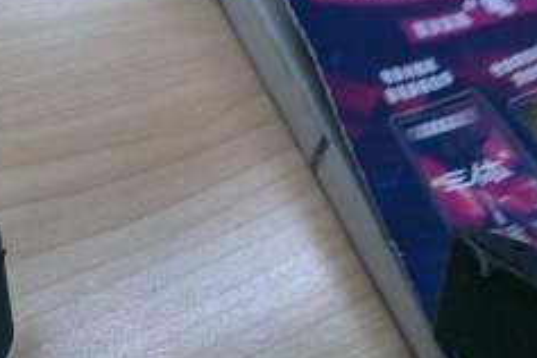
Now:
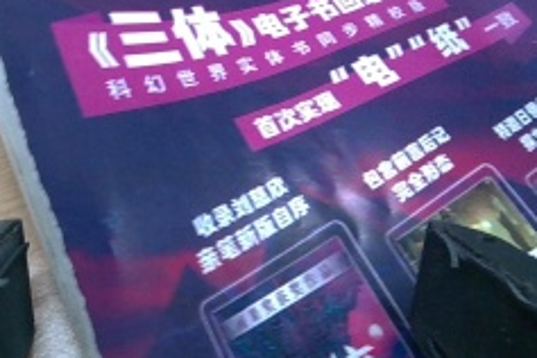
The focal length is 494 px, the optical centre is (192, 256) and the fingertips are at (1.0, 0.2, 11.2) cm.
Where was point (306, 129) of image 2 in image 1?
[448, 35]
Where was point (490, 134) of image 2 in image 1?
out of view
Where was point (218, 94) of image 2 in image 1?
[387, 6]
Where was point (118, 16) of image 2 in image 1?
out of view
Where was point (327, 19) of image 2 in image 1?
out of view
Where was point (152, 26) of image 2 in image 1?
out of view
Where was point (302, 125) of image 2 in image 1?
[445, 32]
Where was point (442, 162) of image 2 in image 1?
out of view
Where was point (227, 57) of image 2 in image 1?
out of view
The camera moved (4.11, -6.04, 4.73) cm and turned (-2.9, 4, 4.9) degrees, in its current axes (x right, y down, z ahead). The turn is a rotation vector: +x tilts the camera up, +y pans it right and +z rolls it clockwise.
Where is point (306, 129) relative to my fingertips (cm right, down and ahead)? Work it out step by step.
In image 1: (448, 35)
Lens distortion: small
Corrected for the turn = (448, 35) rotated by (2.9, -4, -4.9) degrees = (391, -8)
Parallax in y = -8 - 129 = -137 px
Pixels from centre = -8 - 256 = -264 px
Depth = (focal length * move down - pixels from centre * move ahead) / parallax = (494 * (-6.04) - (-264) * 4.73) / (-137) = (-2983.76 - (-1248.72)) / (-137) = -1735.04 / (-137) = 12.7 cm
Right of the camera = (x - centre x) * depth / focal length = (306 - 192) * 12.7 / 494 = 2.9 cm
Down from the camera = (y - centre y) * depth / focal length = (129 - 256) * 12.7 / 494 = -3.3 cm
Offset = (right, down, depth) - fingertips = (2.9, -3.3, 12.7) - (1.0, 0.2, 11.2) = (1.9, -3.5, 1.5) cm
Would the fingertips close on that exact spot? no
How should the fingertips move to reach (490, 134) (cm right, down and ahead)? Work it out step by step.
In image 1: out of view, so can't triangulate
Estimated depth ≈ 13.2 cm
Right of the camera = (x - centre x) * depth / focal length = (490 - 192) * 13.2 / 494 = 8.0 cm
Down from the camera = (y - centre y) * depth / focal length = (134 - 256) * 13.2 / 494 = -3.3 cm
Offset = (right, down, depth) - fingertips = (8.0, -3.3, 13.2) - (1.0, 0.2, 11.2) = (7.0, -3.5, 2.0) cm
Would the fingertips close on that exact spot? no
